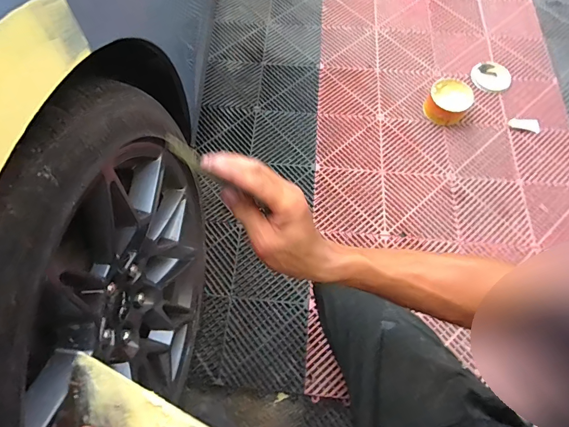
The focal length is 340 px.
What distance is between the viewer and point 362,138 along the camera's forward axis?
1057 mm

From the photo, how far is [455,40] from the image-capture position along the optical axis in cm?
122.9

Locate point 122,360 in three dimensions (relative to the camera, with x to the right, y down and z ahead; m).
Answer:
(-0.254, 0.230, 0.533)

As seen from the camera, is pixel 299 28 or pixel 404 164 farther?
pixel 299 28

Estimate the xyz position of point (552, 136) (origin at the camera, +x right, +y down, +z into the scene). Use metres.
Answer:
(0.828, -0.240, 1.062)

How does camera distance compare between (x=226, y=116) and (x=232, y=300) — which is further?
(x=226, y=116)

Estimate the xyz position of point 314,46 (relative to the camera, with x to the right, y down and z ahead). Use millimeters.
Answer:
(108, -597, 1199)

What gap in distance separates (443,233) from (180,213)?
700 millimetres

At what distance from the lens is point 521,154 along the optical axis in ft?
3.403

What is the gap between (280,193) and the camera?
1.042 feet

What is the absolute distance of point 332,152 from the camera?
1.031 meters

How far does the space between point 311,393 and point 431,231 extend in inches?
20.53

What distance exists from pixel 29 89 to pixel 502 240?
3.477 feet

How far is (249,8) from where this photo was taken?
128.2cm

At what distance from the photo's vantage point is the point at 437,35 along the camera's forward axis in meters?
1.247

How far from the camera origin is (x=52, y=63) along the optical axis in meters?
0.253

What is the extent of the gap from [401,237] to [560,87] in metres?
0.818

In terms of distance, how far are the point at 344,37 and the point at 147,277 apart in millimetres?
1086

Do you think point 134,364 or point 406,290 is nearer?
point 406,290

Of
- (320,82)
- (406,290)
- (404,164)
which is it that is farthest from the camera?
(320,82)

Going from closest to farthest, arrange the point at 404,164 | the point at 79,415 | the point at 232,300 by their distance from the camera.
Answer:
the point at 79,415
the point at 232,300
the point at 404,164

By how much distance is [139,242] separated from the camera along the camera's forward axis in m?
0.549

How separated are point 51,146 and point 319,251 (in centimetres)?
27.3
